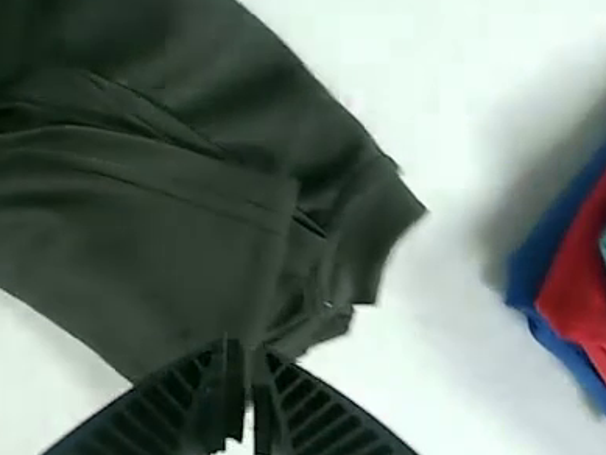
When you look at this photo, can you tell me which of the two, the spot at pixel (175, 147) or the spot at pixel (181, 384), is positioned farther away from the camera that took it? The spot at pixel (175, 147).
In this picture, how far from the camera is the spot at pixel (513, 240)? 28.6cm.
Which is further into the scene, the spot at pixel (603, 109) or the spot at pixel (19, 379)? The spot at pixel (603, 109).
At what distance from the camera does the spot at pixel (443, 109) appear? 27.9cm.
